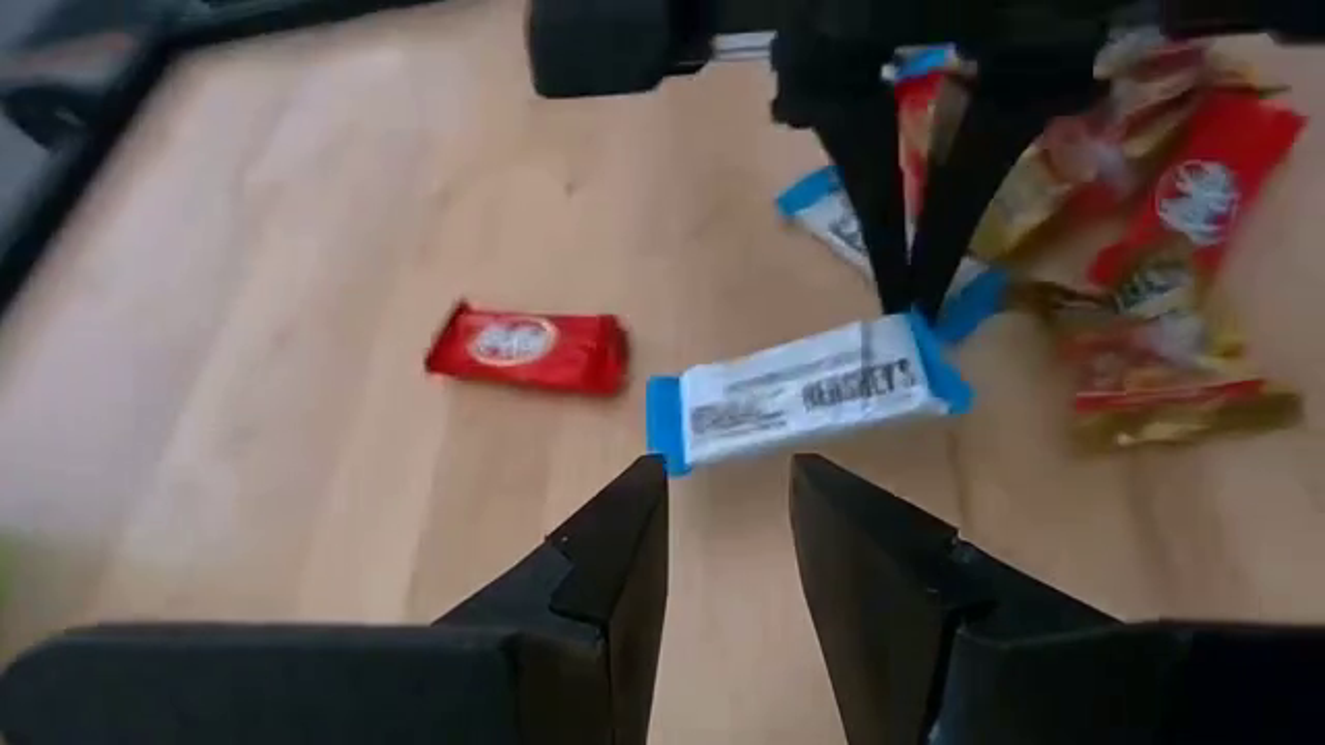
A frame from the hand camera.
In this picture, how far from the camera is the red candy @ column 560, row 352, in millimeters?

259 mm.

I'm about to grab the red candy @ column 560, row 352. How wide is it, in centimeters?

2.9 cm.

